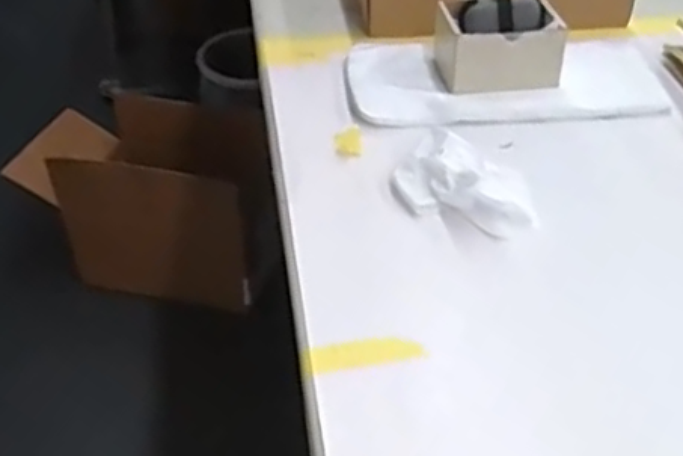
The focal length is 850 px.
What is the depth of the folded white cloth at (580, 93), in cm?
90.8
